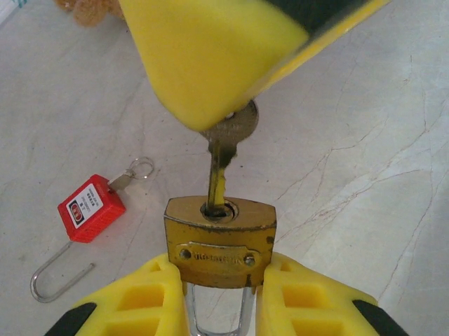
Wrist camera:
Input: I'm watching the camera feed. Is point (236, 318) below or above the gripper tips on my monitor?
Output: below
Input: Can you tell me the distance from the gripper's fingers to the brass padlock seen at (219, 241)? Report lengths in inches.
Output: 1.1
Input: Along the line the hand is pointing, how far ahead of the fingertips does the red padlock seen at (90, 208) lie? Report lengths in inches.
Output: 4.7
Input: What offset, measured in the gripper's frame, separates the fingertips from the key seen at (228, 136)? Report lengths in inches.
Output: 0.0 to the right, 2.0 up, 0.2 back
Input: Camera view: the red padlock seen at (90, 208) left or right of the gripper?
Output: left
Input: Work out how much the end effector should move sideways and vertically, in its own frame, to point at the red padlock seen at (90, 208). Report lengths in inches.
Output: 4.2 to the left, 2.2 down
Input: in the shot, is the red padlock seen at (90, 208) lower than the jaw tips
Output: no
